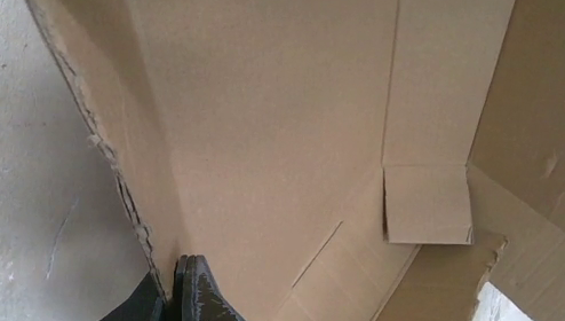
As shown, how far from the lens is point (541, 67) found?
26.7 cm

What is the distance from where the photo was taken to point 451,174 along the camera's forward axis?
12.98 inches

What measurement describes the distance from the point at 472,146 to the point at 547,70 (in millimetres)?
66

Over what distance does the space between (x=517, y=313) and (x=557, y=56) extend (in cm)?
40.8

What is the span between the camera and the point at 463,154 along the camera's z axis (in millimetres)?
324

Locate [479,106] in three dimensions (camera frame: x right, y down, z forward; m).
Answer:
(0.110, -0.030, 0.298)

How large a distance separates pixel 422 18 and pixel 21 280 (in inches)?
8.66

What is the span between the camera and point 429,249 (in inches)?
13.50

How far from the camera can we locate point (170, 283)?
0.118 meters

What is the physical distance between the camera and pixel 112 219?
21.6 centimetres

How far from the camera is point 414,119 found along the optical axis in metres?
0.297

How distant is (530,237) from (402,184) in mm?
79

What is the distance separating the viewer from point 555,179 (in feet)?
0.960

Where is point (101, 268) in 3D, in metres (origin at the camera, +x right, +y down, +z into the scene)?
(-0.082, 0.049, 0.212)

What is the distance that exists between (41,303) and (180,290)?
0.355ft

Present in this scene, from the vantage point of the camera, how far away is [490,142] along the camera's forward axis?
0.311 m

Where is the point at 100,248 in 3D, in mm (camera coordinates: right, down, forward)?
(-83, 40, 212)

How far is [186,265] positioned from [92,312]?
106 mm
